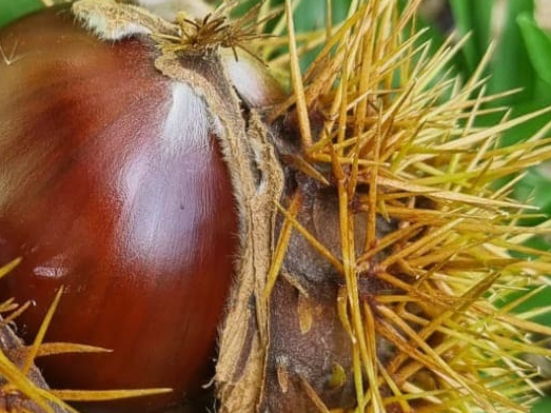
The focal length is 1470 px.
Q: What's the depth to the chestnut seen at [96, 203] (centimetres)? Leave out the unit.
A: 11.2
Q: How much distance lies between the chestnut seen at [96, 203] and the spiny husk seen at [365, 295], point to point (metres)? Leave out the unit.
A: 0.023
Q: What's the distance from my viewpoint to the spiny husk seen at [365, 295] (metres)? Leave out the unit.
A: 0.117
